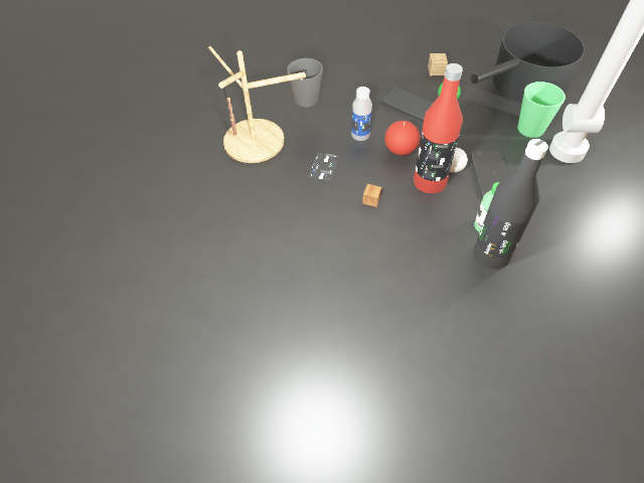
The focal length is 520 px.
Q1. In this image, which is closer: the cube near [437, 63] or the bottle near [440, 135]?
A1. bottle

Q2. How far is the cup near [306, 87] from where the picture was taken (meters)?
A2. 1.19

Q3. Distance of pixel [41, 30] from the lens (meters)?
A3. 1.60

Q4. Depth to pixel [580, 155], please. Measure in meters.
A4. 1.20

